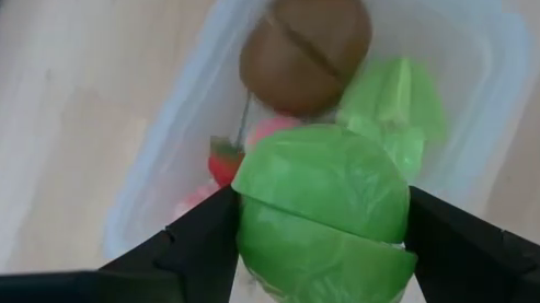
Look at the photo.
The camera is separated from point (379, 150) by 4 inches.
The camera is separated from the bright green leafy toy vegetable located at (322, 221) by 3 inches.
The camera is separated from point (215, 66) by 8 inches.
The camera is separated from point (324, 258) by 3 inches.
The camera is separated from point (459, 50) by 7 inches.
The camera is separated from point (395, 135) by 6 inches.
